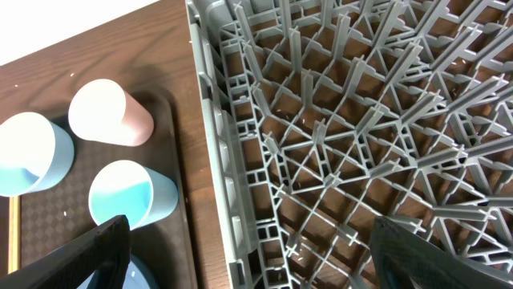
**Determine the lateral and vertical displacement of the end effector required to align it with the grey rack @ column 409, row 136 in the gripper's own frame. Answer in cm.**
Go 17.7 centimeters to the right and 4.6 centimeters down.

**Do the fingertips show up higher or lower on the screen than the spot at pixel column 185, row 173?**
In the picture, the fingertips appear lower than the spot at pixel column 185, row 173.

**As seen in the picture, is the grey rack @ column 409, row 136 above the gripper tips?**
Yes.

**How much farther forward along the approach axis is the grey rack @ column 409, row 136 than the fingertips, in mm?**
Estimated 203 millimeters.

